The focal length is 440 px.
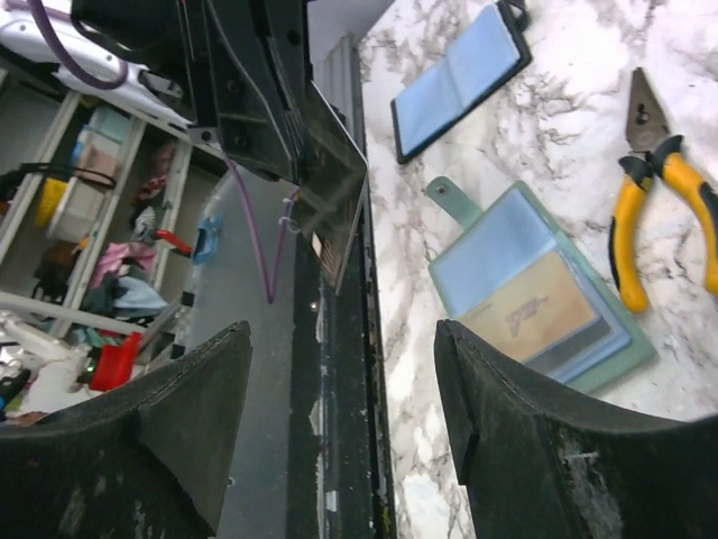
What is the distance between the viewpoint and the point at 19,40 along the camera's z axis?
39.8 centimetres

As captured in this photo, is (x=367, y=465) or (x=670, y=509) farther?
(x=367, y=465)

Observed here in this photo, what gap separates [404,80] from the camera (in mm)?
526

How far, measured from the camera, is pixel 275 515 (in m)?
0.441

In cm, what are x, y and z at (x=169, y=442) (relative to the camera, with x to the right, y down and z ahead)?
(-3.9, 3.4, 8.8)

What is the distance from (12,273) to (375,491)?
2.349 metres

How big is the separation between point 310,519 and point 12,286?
2.260 meters

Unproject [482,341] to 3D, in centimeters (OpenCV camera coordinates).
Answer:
(3.3, 1.9, 12.1)

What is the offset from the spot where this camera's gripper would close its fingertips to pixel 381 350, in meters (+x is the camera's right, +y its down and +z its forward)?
(0.024, 0.052, 0.257)

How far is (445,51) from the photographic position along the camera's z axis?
0.477 m

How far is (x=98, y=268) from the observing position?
208.9 cm

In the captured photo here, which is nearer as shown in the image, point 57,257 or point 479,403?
point 479,403

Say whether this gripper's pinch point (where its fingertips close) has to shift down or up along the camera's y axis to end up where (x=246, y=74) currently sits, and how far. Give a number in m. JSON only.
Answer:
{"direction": "up", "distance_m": 0.117}

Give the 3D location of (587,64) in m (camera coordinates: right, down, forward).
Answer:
(0.167, -0.155, 0.323)

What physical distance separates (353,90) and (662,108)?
17.58 inches

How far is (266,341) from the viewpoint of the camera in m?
0.583

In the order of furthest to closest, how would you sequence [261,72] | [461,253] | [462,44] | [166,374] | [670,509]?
[462,44] > [461,253] > [261,72] > [166,374] > [670,509]

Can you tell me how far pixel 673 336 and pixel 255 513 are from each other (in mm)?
433

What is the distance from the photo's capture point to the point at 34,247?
211.0 cm

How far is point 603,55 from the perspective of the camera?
31.5 cm

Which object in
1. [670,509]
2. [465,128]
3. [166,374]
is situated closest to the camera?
[670,509]

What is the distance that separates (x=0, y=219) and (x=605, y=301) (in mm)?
2406

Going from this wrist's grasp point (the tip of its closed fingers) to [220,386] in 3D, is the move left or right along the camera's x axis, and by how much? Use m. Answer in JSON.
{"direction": "left", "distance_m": 0.032}

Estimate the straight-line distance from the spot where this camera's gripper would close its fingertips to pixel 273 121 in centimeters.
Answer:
11.8

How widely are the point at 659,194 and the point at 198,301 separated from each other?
2.639 ft

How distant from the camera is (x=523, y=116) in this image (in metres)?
0.357
